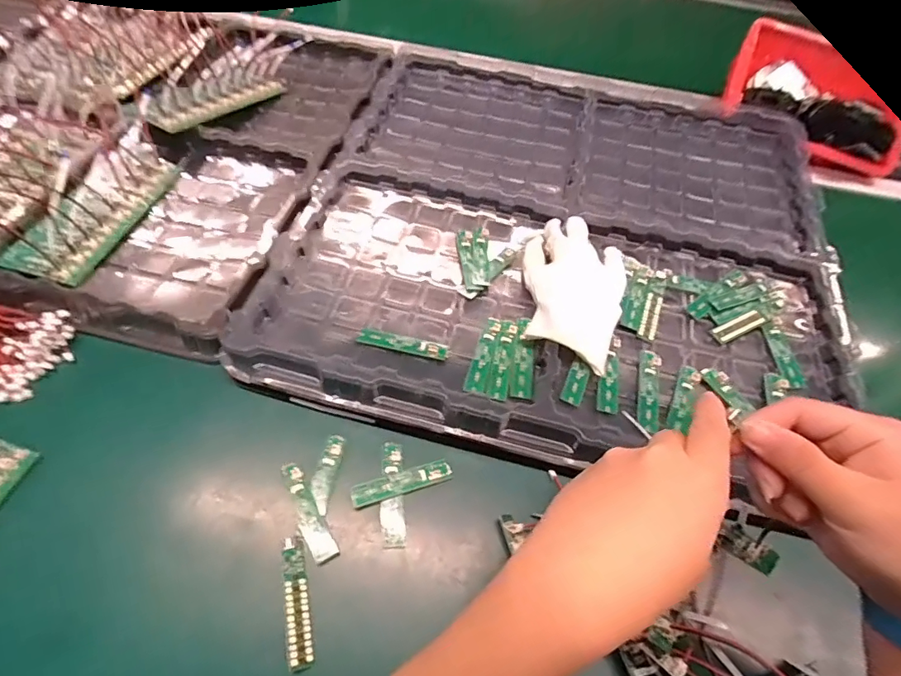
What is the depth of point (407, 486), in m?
0.40
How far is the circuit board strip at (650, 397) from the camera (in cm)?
43.1
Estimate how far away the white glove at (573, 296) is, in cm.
46.6
